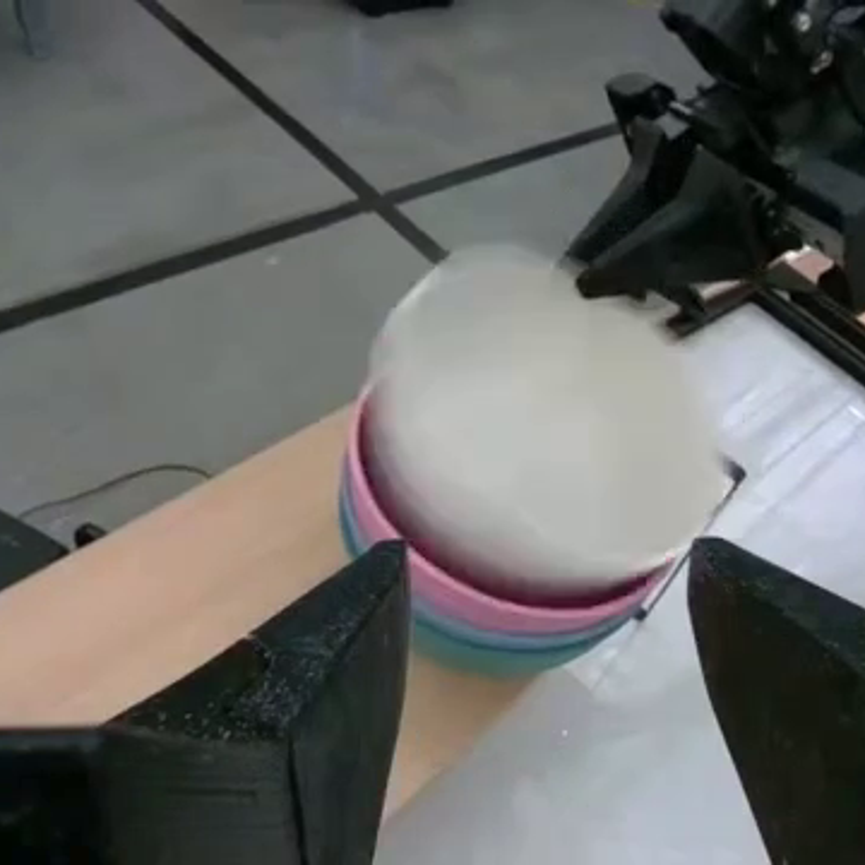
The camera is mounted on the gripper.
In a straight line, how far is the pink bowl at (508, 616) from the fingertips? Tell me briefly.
The gap from the gripper tips to the pink bowl at (508, 616) is around 0.189 m.
